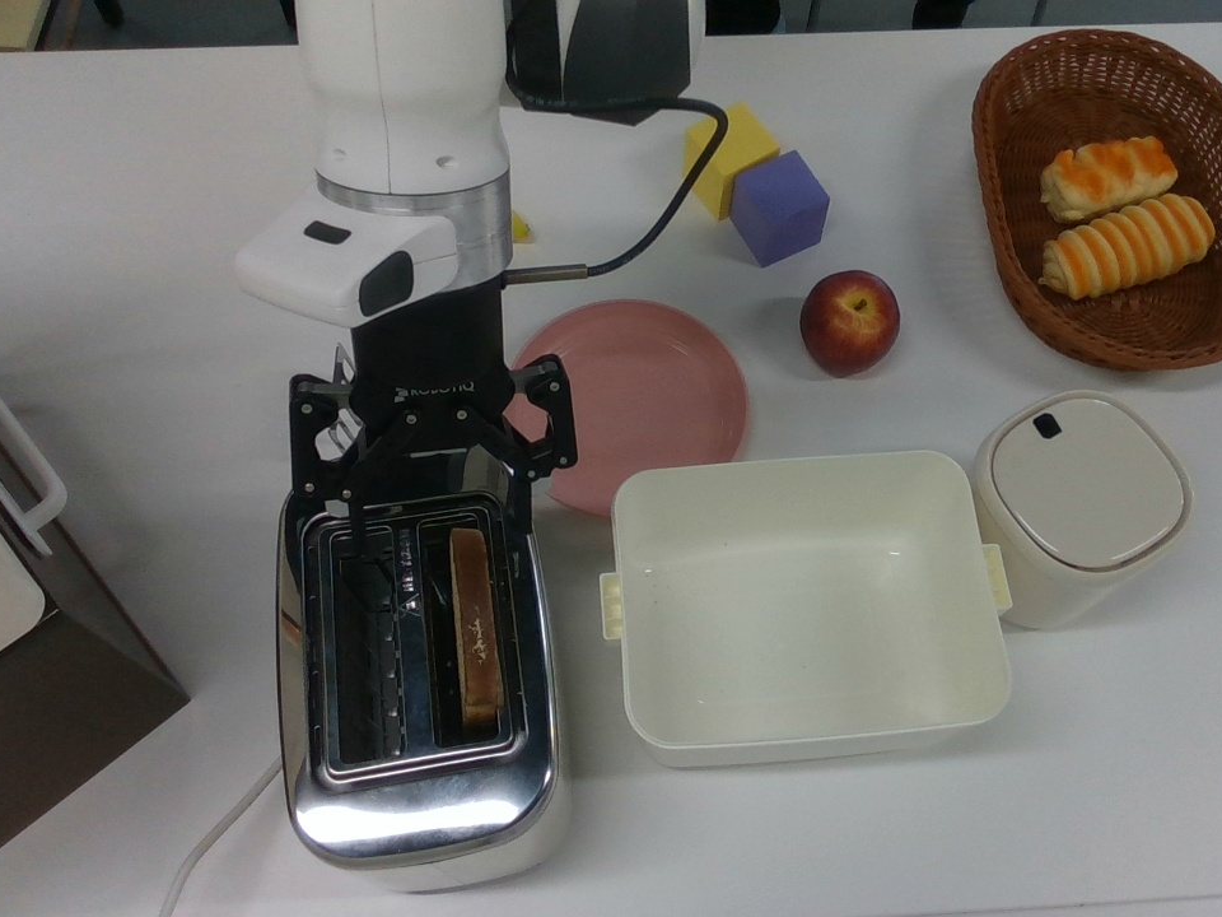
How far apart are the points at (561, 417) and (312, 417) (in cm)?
12.7
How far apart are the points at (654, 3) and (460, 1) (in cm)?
10.6
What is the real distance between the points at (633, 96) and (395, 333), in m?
0.16
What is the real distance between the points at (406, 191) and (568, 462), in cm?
18.7
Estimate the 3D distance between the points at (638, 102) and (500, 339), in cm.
13.5
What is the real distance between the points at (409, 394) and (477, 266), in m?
0.09
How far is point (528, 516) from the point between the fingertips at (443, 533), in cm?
5.0
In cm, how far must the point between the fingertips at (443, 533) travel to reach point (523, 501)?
5.1
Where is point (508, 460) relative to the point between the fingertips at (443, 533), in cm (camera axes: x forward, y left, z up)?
-3.5, -4.2, 4.1
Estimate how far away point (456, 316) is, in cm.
53.5
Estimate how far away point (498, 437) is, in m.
0.60
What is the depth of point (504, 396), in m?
0.59
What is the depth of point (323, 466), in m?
0.60
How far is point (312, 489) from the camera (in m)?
0.59
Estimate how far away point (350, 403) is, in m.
0.58
